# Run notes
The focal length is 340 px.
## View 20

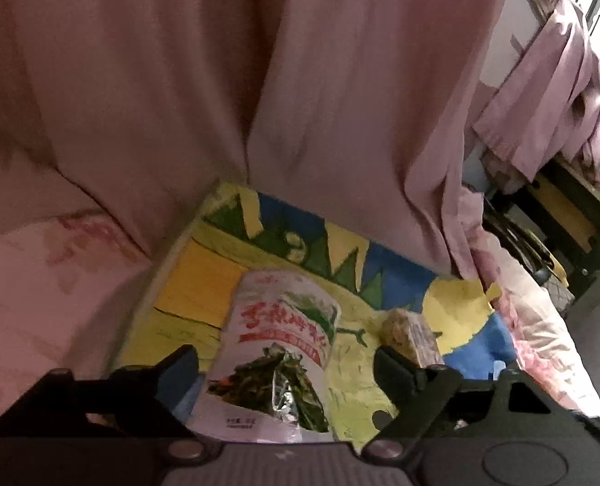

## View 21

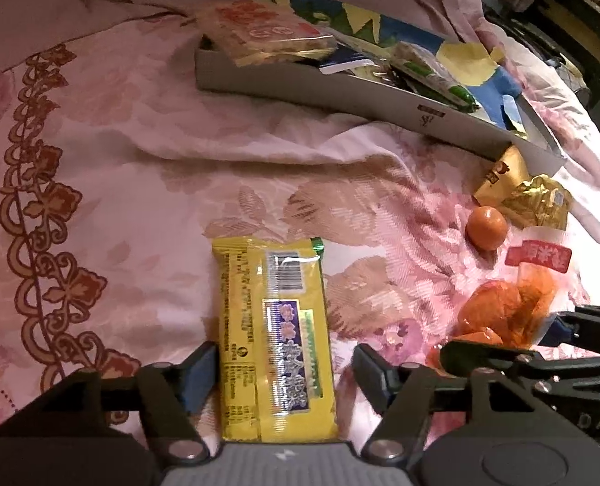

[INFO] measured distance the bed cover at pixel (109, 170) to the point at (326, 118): 0.16 metres
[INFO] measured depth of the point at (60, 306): 0.13 metres
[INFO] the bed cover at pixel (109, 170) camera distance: 0.17 metres
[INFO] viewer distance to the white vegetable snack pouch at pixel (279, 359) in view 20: 0.20 metres
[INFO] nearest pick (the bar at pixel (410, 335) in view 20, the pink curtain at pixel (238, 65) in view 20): The bar
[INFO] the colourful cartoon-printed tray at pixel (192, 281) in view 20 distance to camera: 0.26 metres
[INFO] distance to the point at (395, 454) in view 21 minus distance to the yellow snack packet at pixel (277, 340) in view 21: -0.09 metres
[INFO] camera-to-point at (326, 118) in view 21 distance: 0.25 metres
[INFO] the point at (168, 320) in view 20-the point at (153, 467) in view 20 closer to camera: The point at (153, 467) in view 20
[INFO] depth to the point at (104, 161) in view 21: 0.17 metres
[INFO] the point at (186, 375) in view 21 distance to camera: 0.10 metres
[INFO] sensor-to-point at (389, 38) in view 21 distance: 0.39 metres
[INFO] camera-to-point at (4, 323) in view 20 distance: 0.14 metres
